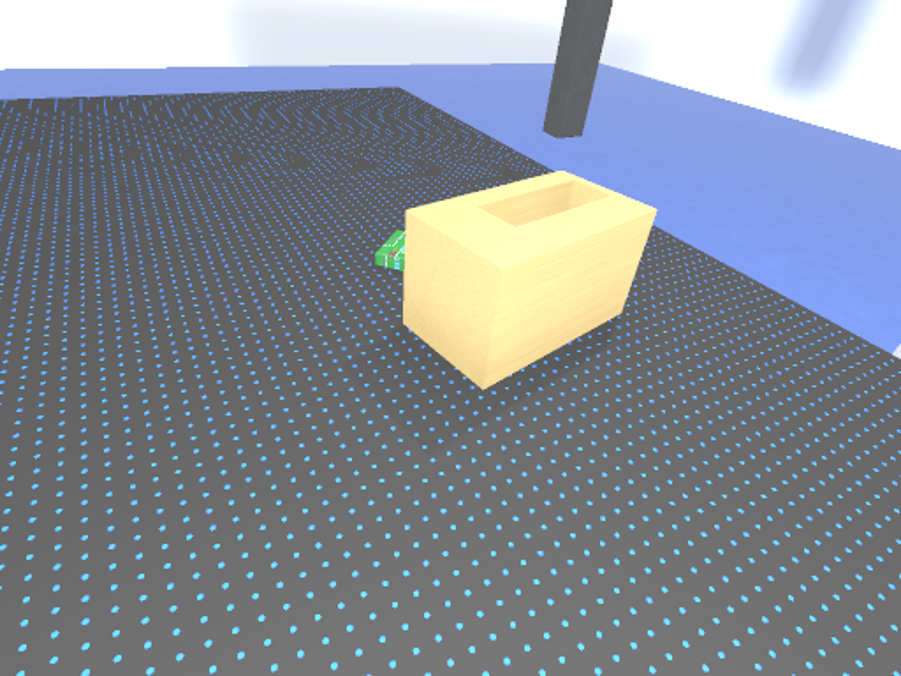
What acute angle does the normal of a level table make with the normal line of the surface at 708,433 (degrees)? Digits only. 0
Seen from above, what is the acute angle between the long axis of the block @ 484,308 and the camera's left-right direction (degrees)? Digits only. 40
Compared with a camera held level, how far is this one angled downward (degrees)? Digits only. 37
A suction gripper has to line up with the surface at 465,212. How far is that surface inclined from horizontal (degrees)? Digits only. 0
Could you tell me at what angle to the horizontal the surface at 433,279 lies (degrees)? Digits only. 90
